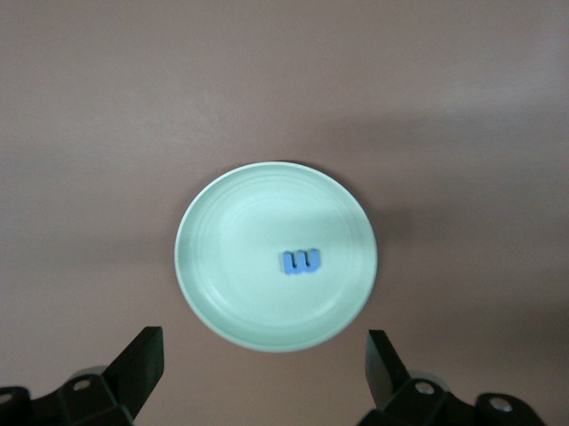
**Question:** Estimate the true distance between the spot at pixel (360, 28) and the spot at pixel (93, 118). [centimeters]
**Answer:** 26.8

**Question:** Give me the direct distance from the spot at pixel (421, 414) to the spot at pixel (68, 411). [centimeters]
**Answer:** 9.6

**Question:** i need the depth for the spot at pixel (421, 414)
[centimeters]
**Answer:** 9.3

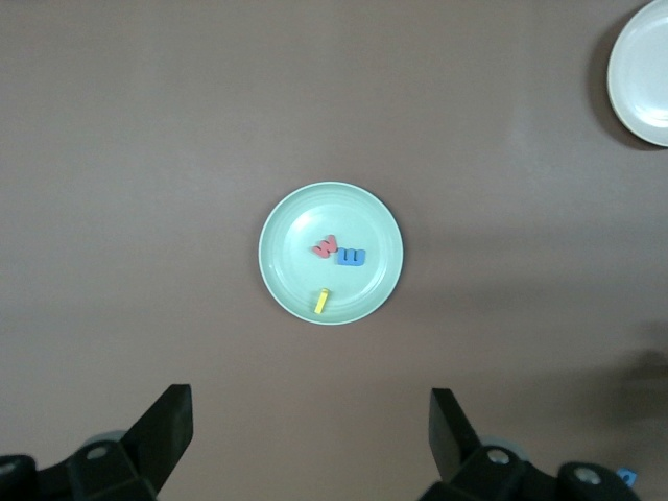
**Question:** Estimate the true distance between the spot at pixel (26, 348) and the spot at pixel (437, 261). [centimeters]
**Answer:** 62.6

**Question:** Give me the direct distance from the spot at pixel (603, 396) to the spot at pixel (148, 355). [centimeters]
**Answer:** 69.1

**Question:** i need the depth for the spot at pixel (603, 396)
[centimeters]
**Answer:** 60.9

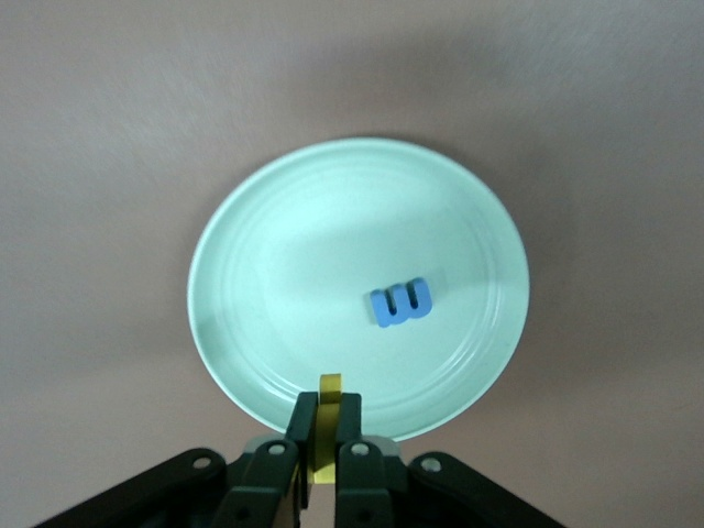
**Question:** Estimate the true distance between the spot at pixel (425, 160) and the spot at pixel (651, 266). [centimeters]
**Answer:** 17.9

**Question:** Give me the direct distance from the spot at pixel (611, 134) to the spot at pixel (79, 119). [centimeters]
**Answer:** 30.1

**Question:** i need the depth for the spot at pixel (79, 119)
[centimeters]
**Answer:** 22.9

